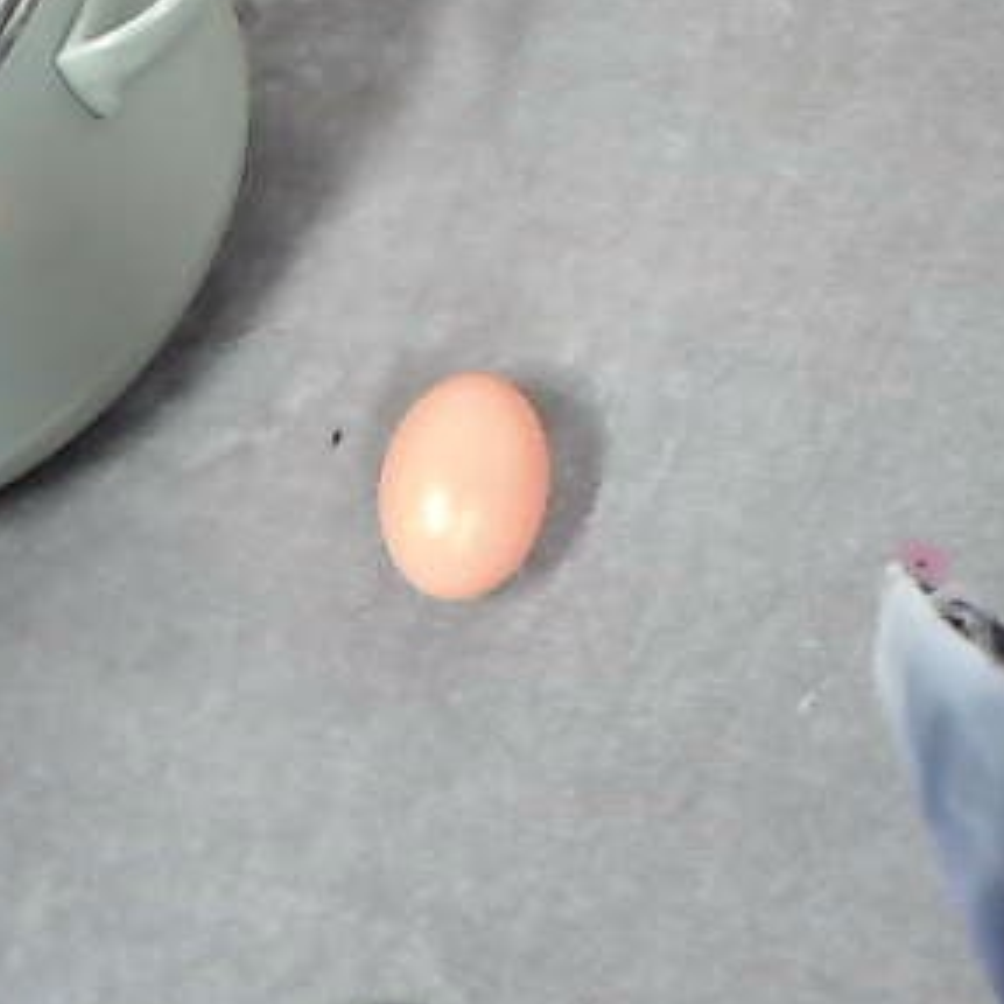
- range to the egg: 386 mm
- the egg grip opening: 42 mm
